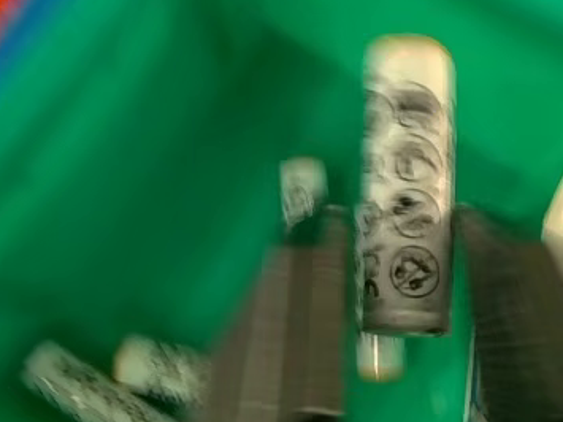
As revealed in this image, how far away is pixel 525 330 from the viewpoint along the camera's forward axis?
6.7cm

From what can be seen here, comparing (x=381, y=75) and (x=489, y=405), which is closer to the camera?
(x=489, y=405)

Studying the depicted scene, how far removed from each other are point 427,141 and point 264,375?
52 mm

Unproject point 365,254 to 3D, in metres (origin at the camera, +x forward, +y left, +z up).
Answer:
(0.097, -0.013, -0.007)

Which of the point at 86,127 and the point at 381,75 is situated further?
the point at 86,127

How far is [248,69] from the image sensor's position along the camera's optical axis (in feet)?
0.645

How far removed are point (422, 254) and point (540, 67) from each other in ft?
0.230

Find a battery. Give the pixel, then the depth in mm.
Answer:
(405, 186), 97 mm

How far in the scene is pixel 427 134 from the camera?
9.9 centimetres

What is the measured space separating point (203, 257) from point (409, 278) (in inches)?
3.98

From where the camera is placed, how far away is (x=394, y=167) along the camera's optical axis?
9.8cm

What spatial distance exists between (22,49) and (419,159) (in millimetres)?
85

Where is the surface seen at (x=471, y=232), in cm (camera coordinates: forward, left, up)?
(8.5, -2.6, -0.3)

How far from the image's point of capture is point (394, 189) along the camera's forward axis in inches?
3.83

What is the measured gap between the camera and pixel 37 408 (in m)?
0.172

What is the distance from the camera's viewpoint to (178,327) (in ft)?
0.607

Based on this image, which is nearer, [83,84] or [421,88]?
[421,88]

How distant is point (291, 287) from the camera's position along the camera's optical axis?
71 mm
